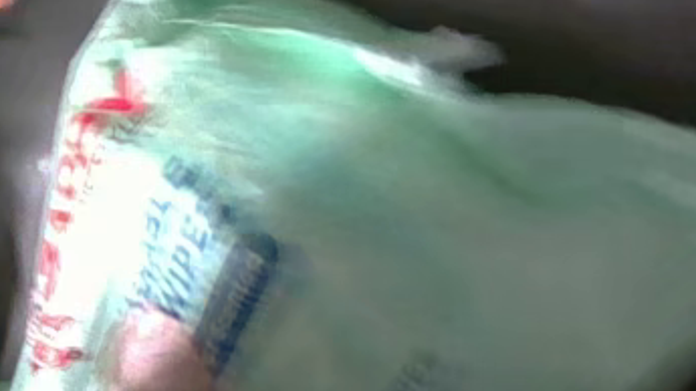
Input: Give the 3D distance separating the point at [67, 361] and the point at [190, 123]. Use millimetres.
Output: I get 38 mm.
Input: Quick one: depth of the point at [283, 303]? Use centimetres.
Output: Depth: 6.9 cm.
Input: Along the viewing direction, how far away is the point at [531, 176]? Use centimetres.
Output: 6.9 cm or so.
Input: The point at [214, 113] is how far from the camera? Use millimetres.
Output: Close to 74 mm.
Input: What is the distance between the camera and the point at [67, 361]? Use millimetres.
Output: The camera is 85 mm from the point at [67, 361].
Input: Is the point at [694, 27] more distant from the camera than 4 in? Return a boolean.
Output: false
